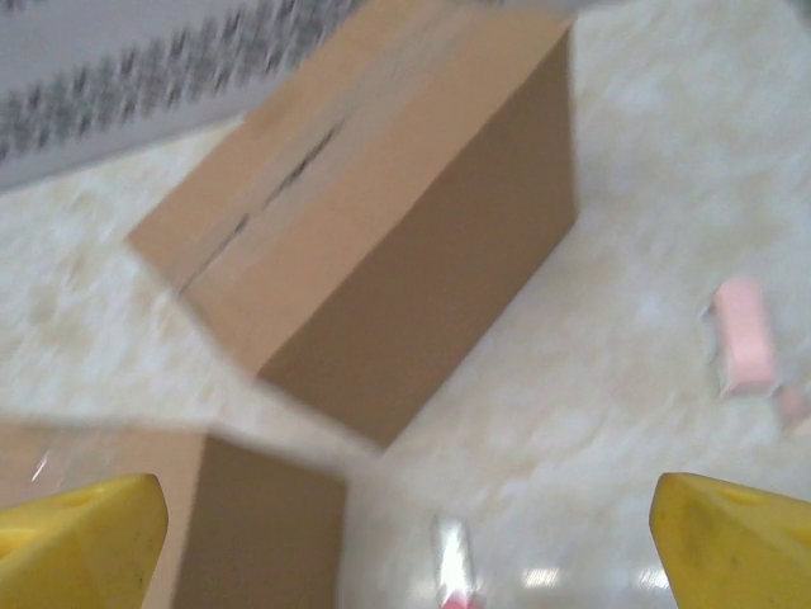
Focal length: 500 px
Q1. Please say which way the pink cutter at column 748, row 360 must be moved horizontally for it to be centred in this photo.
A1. left

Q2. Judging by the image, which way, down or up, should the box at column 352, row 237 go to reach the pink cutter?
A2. down

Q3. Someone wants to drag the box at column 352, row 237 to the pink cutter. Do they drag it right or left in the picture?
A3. right

